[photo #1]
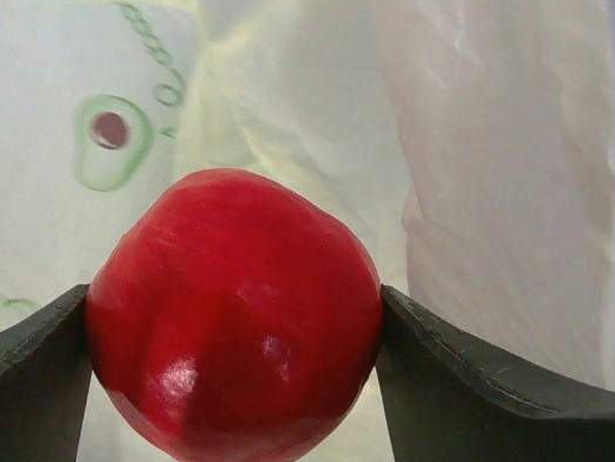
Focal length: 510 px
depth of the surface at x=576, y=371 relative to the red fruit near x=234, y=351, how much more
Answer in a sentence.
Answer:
How much farther the surface at x=576, y=371 is than the red fruit near x=234, y=351 from the camera: 9.4 in.
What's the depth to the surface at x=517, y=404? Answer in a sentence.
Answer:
Looking through the camera, the surface at x=517, y=404 is about 3.0 in away.
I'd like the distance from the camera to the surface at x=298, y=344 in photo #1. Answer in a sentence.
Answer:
The surface at x=298, y=344 in photo #1 sits 4.1 in from the camera.
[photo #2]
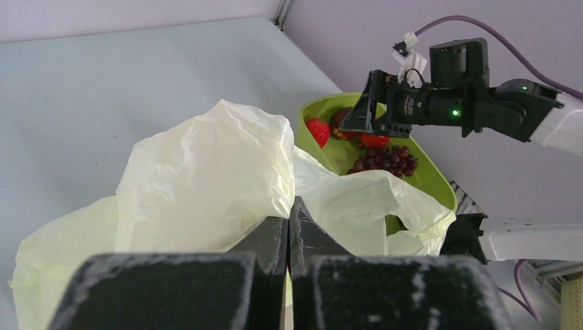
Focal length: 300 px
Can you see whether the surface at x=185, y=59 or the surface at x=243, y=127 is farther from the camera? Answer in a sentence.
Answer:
In terms of distance to the camera, between the surface at x=185, y=59 and the surface at x=243, y=127 the larger belongs to the surface at x=185, y=59.
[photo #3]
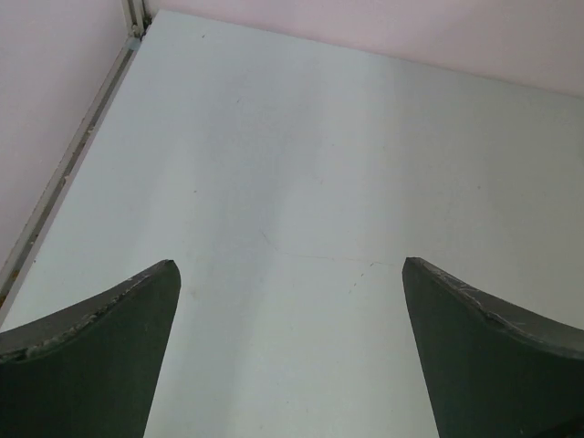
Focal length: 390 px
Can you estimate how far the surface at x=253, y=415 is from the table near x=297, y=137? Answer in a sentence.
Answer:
Going straight from the table near x=297, y=137 to the surface at x=253, y=415 covers 13.9 in.
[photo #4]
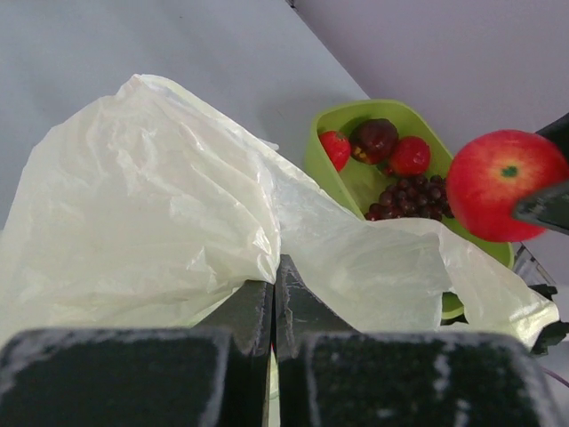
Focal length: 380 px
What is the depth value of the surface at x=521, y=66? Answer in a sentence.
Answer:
Looking through the camera, the surface at x=521, y=66 is about 26.3 in away.
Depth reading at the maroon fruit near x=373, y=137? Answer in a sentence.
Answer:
The maroon fruit near x=373, y=137 lies at roughly 25.2 in from the camera.
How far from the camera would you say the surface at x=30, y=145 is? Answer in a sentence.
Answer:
The surface at x=30, y=145 lies at roughly 17.6 in from the camera.
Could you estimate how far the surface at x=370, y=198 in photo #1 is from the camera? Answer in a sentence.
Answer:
The camera is separated from the surface at x=370, y=198 in photo #1 by 13.6 in.
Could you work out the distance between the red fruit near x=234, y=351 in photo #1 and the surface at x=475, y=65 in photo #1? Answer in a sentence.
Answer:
Between the red fruit near x=234, y=351 in photo #1 and the surface at x=475, y=65 in photo #1, the distance is 12.4 in.
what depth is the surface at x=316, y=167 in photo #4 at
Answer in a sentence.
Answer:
Relative to the camera, the surface at x=316, y=167 in photo #4 sits at a depth of 22.7 in.
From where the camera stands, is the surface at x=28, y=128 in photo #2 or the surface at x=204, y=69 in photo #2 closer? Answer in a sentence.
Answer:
Looking at the surface at x=28, y=128 in photo #2 and the surface at x=204, y=69 in photo #2, the camera sits closer to the surface at x=28, y=128 in photo #2.
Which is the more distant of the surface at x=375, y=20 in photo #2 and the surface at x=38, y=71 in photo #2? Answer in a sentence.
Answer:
Seen from the camera, of the surface at x=375, y=20 in photo #2 and the surface at x=38, y=71 in photo #2 the further one is the surface at x=375, y=20 in photo #2.
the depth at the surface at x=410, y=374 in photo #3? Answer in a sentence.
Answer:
The surface at x=410, y=374 in photo #3 appears at a camera distance of 16.2 in.
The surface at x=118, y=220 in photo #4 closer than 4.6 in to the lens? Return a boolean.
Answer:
False
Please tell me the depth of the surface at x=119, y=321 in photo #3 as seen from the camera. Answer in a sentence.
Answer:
Looking through the camera, the surface at x=119, y=321 in photo #3 is about 3.9 in away.
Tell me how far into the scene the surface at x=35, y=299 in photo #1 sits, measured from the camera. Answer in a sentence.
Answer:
The surface at x=35, y=299 in photo #1 appears at a camera distance of 12.9 in.
